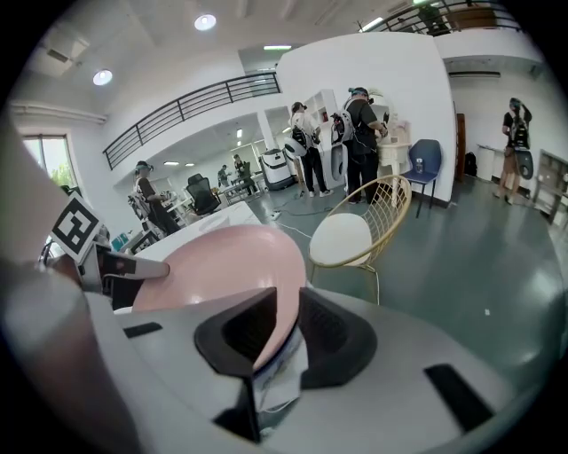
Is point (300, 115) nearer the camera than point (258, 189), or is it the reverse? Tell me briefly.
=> Of point (258, 189) and point (300, 115), the one nearer the lens is point (300, 115).
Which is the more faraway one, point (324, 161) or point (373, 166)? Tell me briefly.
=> Of point (324, 161) and point (373, 166), the camera is farther from point (324, 161).
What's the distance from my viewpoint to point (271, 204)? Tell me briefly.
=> The range from the camera to point (271, 204) is 269 centimeters.
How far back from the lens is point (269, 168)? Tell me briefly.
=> Point (269, 168) appears at a camera distance of 321 centimeters.
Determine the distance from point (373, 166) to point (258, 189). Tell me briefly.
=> A string stretched from point (373, 166) to point (258, 189) would measure 334 centimeters.
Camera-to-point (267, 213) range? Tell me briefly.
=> In camera coordinates, point (267, 213) has a depth of 235 centimeters.
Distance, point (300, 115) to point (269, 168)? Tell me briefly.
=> The distance separating point (300, 115) and point (269, 168) is roughly 178 centimeters.
